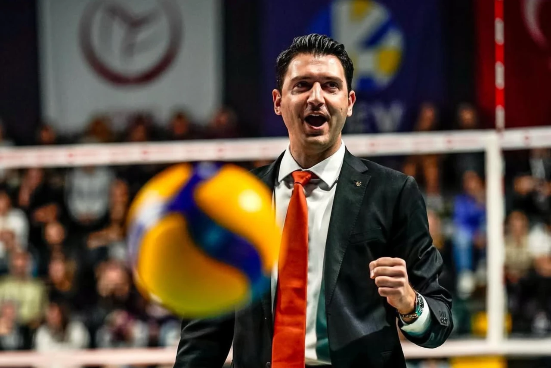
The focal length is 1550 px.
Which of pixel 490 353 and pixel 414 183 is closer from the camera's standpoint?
pixel 414 183

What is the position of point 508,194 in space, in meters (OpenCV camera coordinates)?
(1.94, 0.09, 12.86)

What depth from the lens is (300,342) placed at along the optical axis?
3777 mm

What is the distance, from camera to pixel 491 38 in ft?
52.5

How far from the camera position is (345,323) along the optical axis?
3781mm

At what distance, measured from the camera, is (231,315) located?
4164 mm

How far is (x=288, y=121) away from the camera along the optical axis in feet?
13.9

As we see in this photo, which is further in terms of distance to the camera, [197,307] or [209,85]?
[209,85]

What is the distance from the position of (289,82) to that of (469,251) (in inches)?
281

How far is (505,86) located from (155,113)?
748cm

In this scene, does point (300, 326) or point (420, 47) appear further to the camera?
point (420, 47)

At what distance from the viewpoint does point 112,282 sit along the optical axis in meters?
10.8

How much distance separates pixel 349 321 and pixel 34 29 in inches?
586

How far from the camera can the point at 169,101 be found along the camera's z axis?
57.9 feet

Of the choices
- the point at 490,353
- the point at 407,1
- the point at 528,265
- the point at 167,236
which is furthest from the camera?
the point at 407,1

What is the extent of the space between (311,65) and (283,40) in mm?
12733

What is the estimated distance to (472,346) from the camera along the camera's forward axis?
8375 millimetres

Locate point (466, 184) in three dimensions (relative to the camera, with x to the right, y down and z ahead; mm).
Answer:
(1404, 2, 11359)

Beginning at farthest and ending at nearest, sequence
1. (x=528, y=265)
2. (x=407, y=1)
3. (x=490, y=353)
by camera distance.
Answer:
(x=407, y=1) → (x=528, y=265) → (x=490, y=353)

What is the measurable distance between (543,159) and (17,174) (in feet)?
14.3

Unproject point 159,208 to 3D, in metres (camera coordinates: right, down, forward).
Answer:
(-0.29, 0.06, 3.81)

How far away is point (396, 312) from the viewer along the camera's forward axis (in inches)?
156

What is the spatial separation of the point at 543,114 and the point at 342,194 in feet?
27.2
